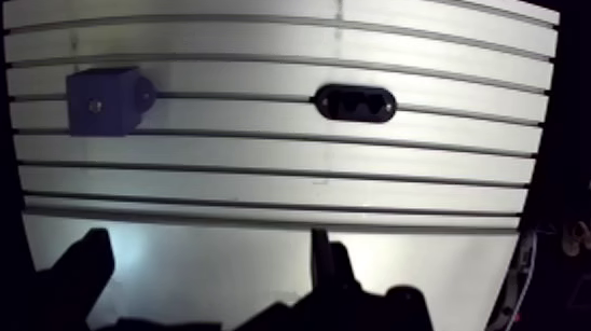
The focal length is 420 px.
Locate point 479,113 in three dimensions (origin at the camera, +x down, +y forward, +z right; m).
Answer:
(-0.076, 0.541, 0.260)

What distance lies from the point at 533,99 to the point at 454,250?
259mm

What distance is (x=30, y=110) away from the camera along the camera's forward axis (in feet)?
1.652

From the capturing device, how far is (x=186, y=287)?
0.600 meters

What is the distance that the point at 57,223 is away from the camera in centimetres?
54.7

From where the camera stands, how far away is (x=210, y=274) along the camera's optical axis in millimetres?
593

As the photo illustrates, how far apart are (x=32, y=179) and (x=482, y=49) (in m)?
0.678

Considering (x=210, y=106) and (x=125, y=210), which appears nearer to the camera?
(x=210, y=106)

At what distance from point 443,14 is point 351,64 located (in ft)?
0.466

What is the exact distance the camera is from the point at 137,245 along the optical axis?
22.27 inches

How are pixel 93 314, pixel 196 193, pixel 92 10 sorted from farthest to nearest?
pixel 93 314, pixel 196 193, pixel 92 10

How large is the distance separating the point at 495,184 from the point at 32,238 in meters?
0.730

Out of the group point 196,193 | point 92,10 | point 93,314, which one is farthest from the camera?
point 93,314

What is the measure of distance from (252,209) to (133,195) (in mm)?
174

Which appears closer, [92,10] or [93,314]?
[92,10]

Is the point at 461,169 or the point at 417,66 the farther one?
the point at 461,169

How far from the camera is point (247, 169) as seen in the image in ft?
1.818

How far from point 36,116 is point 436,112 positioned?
0.564 m

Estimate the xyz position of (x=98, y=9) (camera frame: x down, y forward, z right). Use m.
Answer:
(-0.207, 0.466, -0.253)

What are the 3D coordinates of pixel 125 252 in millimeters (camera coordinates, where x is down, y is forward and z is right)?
(129, 571, -254)

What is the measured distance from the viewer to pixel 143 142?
53.0 cm

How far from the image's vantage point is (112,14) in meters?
0.470

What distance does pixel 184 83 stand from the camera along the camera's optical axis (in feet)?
1.664
